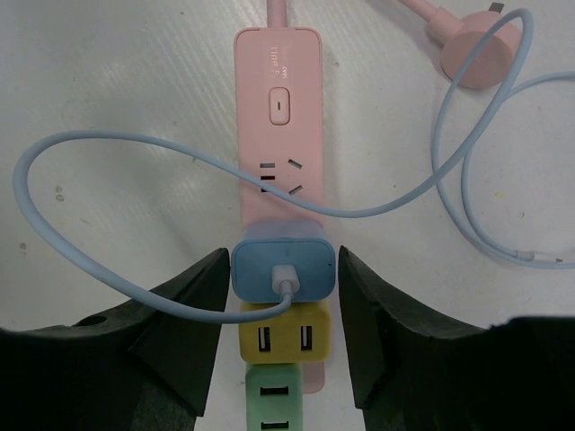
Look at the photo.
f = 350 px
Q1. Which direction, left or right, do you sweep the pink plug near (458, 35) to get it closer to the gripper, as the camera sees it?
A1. Left

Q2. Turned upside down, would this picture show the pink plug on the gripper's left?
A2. Yes

